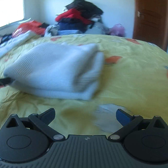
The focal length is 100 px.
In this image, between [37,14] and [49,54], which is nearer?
[49,54]

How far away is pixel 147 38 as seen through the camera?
5.824 feet

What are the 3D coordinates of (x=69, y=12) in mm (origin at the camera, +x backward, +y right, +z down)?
(-1397, -278, -1300)

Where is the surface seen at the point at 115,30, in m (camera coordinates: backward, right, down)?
(-1.740, 0.658, -1.148)

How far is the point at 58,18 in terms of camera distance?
1.582 meters

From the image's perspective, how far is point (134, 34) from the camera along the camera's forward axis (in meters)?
1.837

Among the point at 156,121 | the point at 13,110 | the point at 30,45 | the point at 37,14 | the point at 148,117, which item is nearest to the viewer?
the point at 156,121

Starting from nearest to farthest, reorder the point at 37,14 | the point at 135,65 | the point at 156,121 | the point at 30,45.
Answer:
the point at 156,121
the point at 135,65
the point at 30,45
the point at 37,14

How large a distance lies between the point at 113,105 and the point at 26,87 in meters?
0.195

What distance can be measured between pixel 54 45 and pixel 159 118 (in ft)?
1.007

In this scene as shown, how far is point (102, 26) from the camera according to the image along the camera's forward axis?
1.660 meters

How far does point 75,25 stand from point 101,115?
1716 millimetres

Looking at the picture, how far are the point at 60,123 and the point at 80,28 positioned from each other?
5.800 ft

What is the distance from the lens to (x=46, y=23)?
2.299 metres

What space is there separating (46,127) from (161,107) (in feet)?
0.734

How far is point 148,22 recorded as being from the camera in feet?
4.983

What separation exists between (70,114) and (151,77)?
0.254 m

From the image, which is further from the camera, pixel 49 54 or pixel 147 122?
pixel 49 54

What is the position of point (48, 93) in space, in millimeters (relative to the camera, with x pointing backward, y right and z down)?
(-191, -74, 19)

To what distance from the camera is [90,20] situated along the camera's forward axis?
1.637 metres

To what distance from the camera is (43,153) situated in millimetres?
38

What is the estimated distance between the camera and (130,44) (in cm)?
49.7

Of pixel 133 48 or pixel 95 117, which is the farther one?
pixel 133 48
